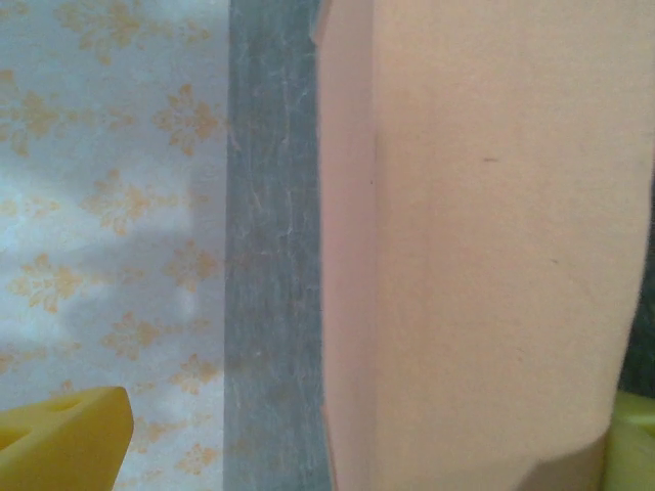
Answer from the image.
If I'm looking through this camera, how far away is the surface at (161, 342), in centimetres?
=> 42.8 centimetres.
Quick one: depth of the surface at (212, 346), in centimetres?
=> 46.1 centimetres.
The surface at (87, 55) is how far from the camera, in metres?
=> 0.301 metres.
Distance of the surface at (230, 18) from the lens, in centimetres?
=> 33.2 centimetres.
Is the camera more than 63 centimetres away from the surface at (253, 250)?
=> No.
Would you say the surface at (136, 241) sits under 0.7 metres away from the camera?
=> Yes.
